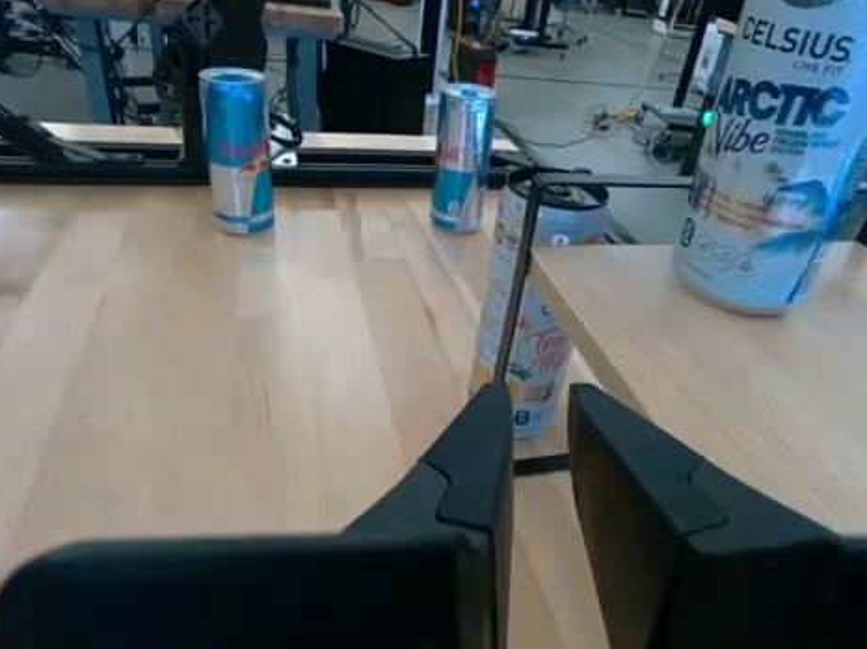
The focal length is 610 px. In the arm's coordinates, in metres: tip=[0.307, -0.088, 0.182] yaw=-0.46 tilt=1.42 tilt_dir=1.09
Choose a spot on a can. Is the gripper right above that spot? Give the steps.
Can: pixel (834, 36)
Where the gripper would land: below the picture
Gap right in the picture ≈ 0.090 m
Gap up in the picture ≈ 0.116 m
Picture right, in the arm's axes = (cos(yaw), sin(yaw)) = (cos(-0.46), sin(-0.46)) = (0.896, -0.444)
Picture up, in the arm's axes = (-sin(yaw), cos(yaw)) = (0.444, 0.896)
Move = gap right × picture right + gap up × picture up = 0.090 × (0.896, -0.444) + 0.116 × (0.444, 0.896) = (0.132, 0.064) m
Goal = tip + move = (0.307, -0.088) + (0.132, 0.064) = (0.439, -0.024) m
Length of the move = √(0.132² + 0.064²) = 0.147 m
Lined up (within 0.02 m)? 0.147 ≥ 0.02, so no
